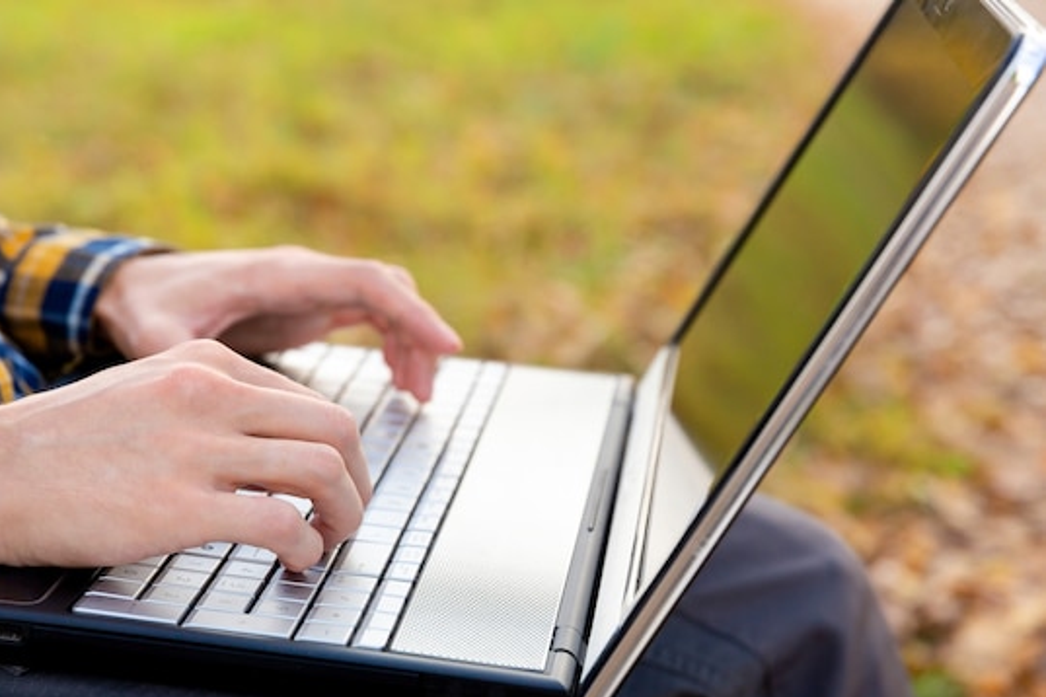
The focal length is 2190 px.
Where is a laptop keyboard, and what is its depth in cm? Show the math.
Location: (357, 563)
Endpoints: (182, 625), (501, 376)
Size in pixels = √((501 − 182)² + (625 − 376)²) = 405 px
Real size ≈ 20.0 cm
Distance = focal length × real size / size in pixels = 2190 × 20.0 / 405 = 108.1 cm
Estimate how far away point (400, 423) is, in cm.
128.1
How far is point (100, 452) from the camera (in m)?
1.02
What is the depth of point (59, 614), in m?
1.02
